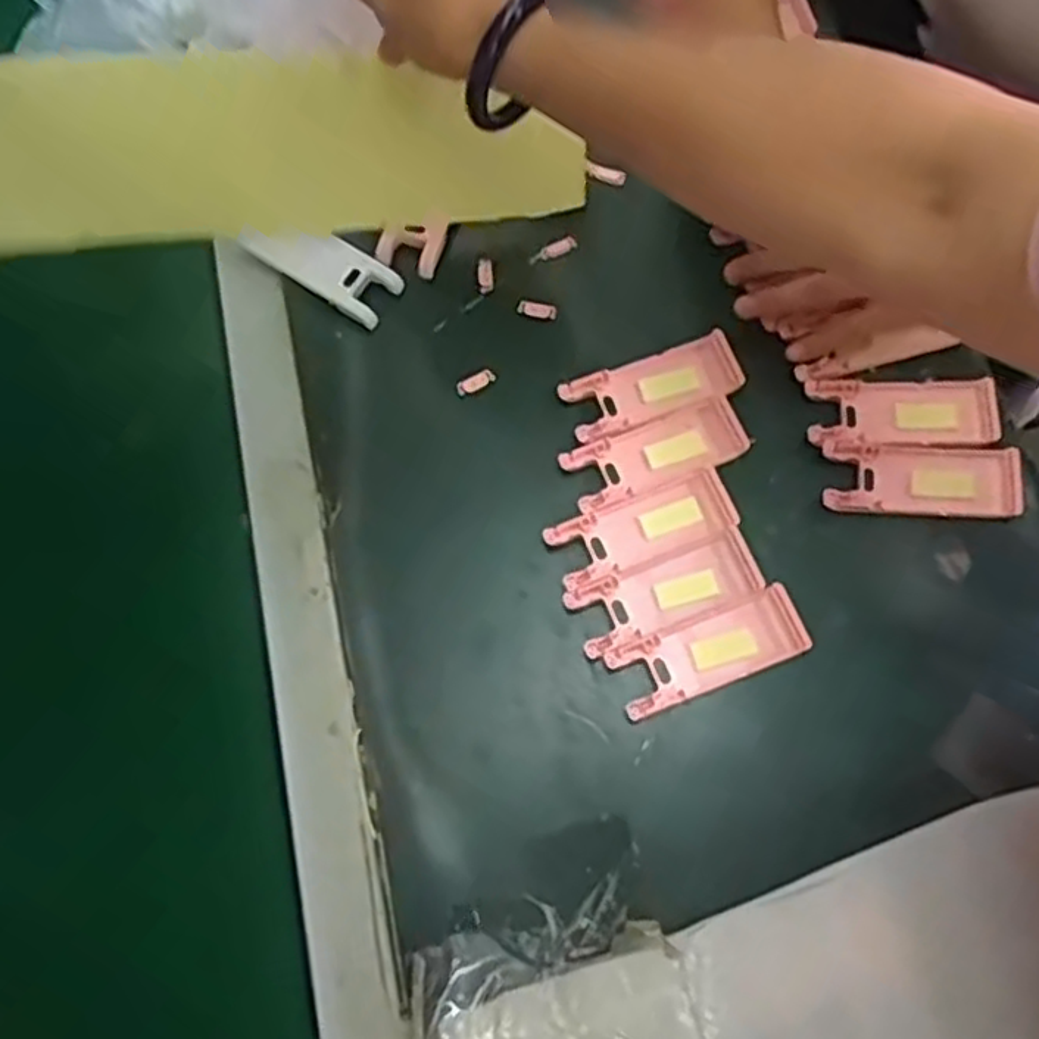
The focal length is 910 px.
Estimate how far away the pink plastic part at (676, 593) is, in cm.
51.1
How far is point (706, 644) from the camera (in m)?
0.50
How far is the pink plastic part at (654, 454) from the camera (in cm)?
53.6
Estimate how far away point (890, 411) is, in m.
0.53
